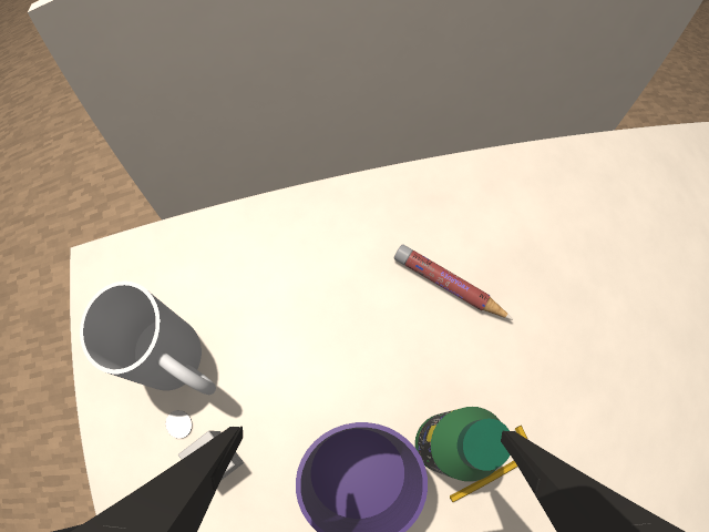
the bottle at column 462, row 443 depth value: 21.5 cm.
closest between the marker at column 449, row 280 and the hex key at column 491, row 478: The hex key.
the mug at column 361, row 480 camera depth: 29.6 cm.
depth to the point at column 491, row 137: 81.6 cm.
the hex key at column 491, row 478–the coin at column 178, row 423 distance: 25.6 cm.
